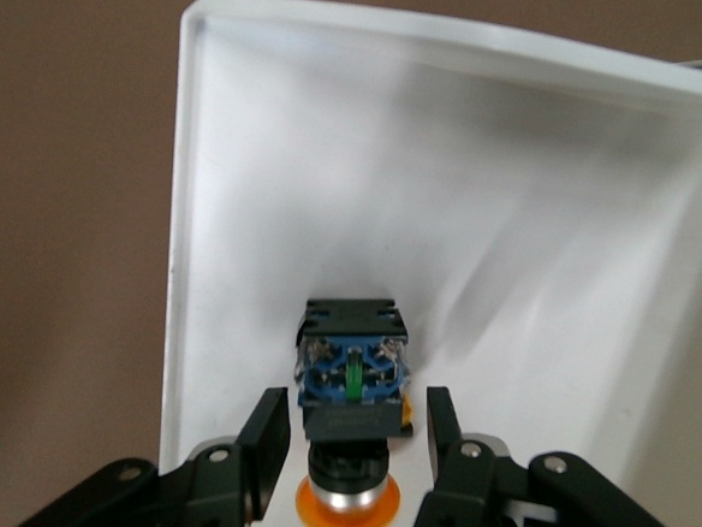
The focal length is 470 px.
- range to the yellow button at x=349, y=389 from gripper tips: 1.4 centimetres
